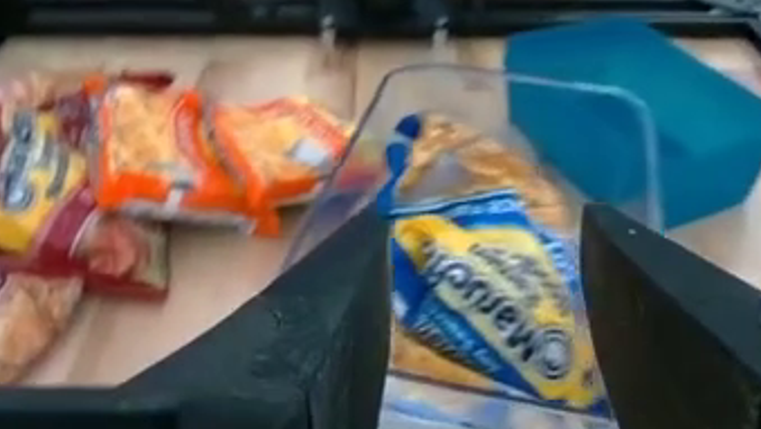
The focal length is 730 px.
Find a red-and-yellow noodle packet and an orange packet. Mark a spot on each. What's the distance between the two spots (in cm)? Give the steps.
Red-and-yellow noodle packet: at (43, 225), depth ≈ 39.5 cm
Orange packet: at (158, 174), depth ≈ 43.0 cm
Gap across the image ≈ 5.6 cm
Depth gap = 43.0 − 39.5 = 3.5 cm
Straight-line distance = √(gap across the image² + depth gap²) = √(5.6² + 3.5²) = 6.6 cm
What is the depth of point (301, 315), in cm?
6.9
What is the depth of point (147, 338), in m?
0.40
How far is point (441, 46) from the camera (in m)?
0.70
